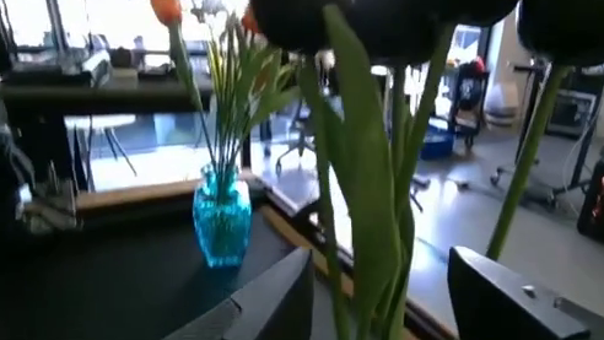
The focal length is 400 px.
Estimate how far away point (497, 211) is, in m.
2.956
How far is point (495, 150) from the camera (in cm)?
460.0
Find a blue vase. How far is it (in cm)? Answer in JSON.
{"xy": [222, 201], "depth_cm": 48.9}
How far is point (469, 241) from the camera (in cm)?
248.4
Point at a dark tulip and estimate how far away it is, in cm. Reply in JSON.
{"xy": [582, 11], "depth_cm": 11.8}
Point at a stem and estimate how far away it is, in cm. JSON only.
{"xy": [557, 70], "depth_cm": 13.0}
